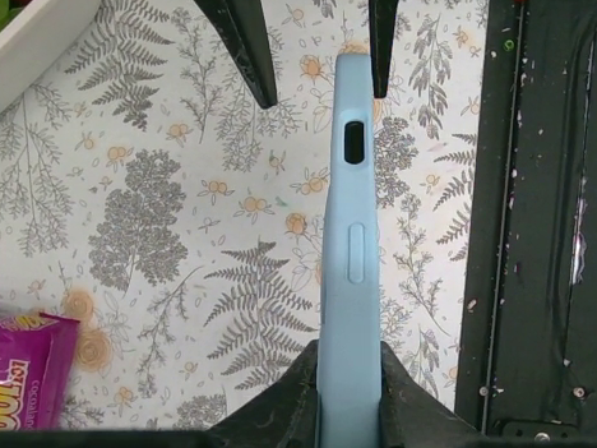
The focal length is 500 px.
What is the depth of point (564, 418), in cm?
44.2
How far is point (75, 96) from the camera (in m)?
0.44
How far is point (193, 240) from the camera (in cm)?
44.6
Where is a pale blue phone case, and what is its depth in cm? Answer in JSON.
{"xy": [348, 370], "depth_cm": 10.1}
